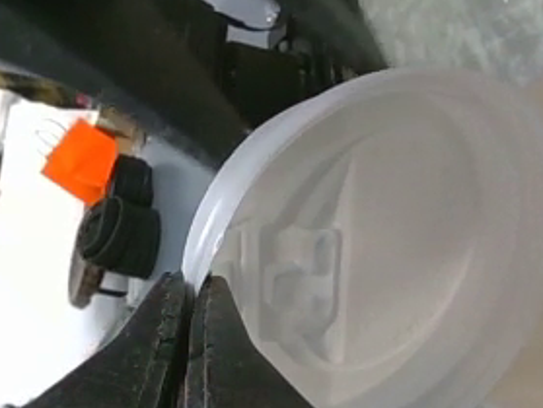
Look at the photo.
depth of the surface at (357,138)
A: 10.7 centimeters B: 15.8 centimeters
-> B
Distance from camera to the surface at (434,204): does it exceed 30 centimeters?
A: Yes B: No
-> B
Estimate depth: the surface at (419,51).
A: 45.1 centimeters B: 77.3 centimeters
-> A
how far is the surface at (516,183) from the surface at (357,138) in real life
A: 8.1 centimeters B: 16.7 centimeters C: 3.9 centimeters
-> C
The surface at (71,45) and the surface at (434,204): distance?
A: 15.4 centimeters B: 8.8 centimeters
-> B
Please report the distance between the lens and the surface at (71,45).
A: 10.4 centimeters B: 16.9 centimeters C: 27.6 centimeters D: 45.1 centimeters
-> B
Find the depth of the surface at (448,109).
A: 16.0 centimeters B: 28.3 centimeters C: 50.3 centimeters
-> A
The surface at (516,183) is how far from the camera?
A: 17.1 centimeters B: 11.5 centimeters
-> A
